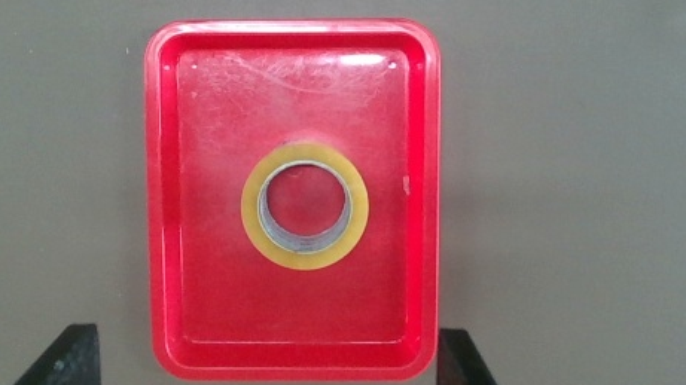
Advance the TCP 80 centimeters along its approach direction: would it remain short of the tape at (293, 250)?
no
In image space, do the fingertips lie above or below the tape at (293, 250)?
below
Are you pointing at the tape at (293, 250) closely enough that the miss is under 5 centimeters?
no
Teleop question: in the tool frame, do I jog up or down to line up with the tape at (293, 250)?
down
